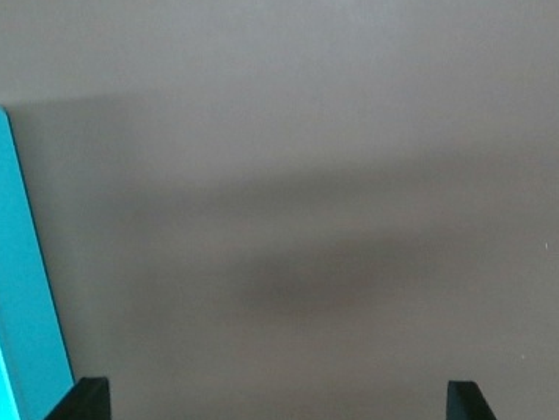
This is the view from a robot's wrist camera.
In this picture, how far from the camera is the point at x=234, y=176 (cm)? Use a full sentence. The distance from the camera to the point at x=234, y=176 is 49.1 cm.
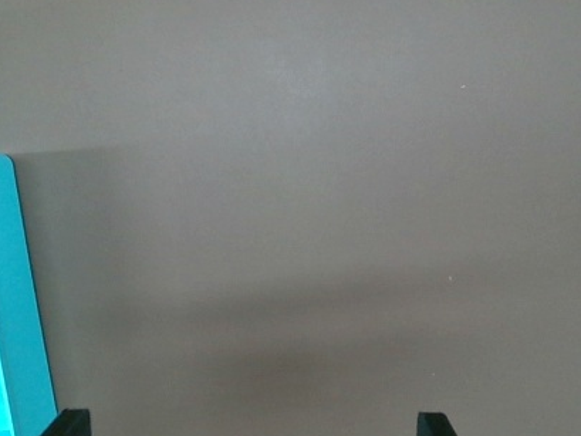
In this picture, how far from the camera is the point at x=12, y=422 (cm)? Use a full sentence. The distance from the camera to the point at x=12, y=422 is 49.8 cm.
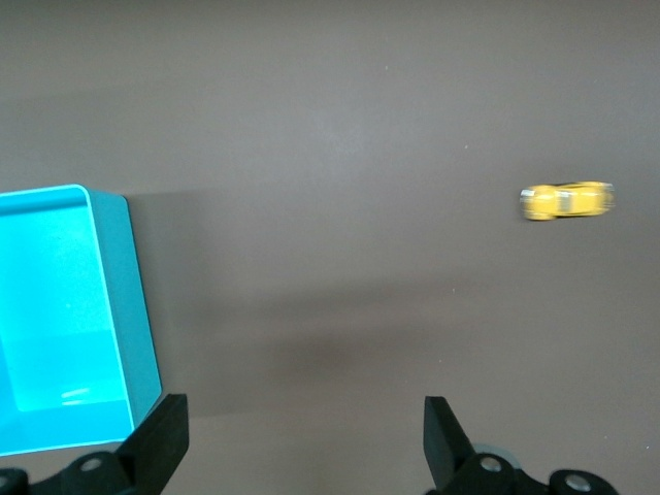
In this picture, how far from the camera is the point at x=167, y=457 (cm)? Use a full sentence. The distance from the camera to the point at x=167, y=457 is 13.2 cm.
